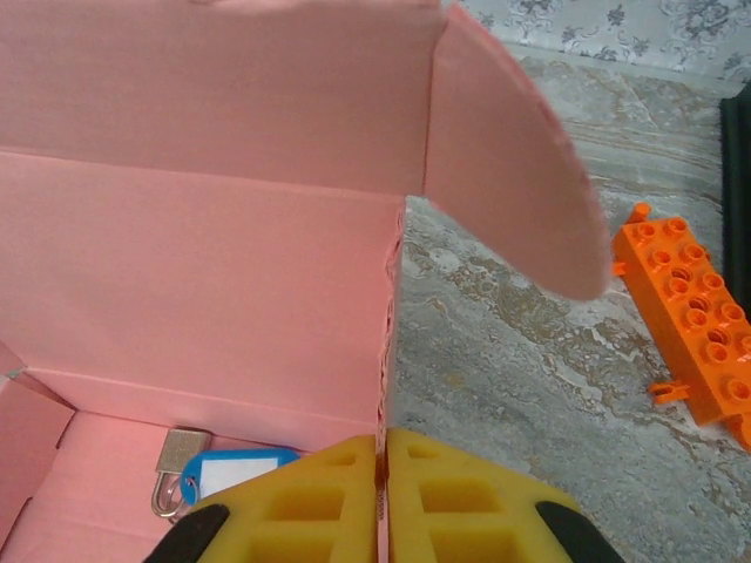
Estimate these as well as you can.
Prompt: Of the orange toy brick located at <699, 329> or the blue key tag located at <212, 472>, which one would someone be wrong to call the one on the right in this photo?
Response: the blue key tag

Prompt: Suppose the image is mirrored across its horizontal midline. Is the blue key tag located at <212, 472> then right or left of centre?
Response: left

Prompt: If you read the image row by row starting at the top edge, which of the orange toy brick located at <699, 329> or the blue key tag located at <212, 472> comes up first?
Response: the orange toy brick

